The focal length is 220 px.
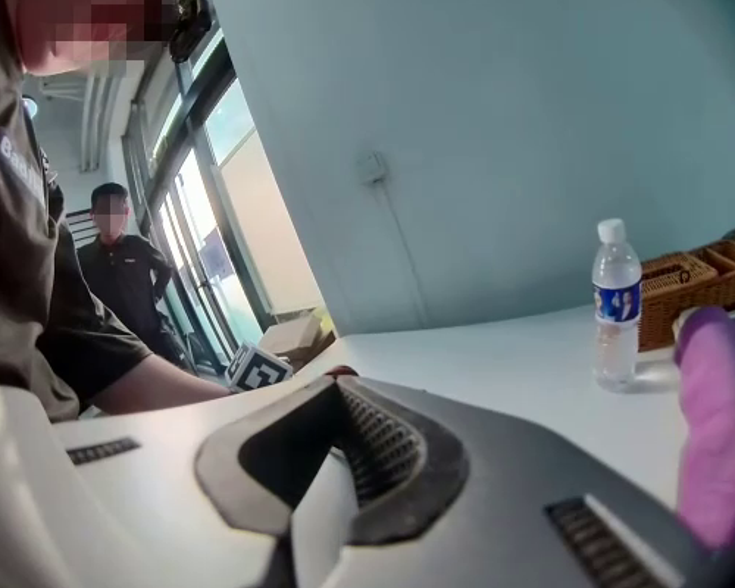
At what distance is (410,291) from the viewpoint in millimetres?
726

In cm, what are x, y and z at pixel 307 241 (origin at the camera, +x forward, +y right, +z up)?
(79.5, -22.2, 19.5)

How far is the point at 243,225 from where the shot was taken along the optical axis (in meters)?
1.394

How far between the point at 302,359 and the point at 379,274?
395 mm

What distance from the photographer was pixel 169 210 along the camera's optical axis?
1.688m

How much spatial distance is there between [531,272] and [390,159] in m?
0.508

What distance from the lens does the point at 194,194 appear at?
148.3 centimetres

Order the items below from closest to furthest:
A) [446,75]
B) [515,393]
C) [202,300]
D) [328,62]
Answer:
[515,393] → [446,75] → [328,62] → [202,300]

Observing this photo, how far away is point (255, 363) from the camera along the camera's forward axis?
0.858ft

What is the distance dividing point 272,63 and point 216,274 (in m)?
1.718

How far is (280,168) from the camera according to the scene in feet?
2.339

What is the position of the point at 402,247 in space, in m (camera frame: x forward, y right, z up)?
(0.680, 0.109, 0.142)

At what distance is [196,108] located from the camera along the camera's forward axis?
101.6 cm

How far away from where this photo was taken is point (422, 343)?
59.1 centimetres

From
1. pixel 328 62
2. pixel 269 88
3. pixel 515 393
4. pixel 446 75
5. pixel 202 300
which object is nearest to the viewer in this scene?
pixel 515 393

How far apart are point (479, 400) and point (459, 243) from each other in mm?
417

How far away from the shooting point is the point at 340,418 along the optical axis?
0.102 meters

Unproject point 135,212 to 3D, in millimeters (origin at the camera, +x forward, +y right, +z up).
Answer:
(2185, -3563, 1192)

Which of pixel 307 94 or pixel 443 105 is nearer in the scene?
pixel 443 105

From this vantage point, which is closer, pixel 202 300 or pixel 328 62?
pixel 328 62

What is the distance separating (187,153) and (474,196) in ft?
7.232

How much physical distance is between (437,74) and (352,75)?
0.859ft

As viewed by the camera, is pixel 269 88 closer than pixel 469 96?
No
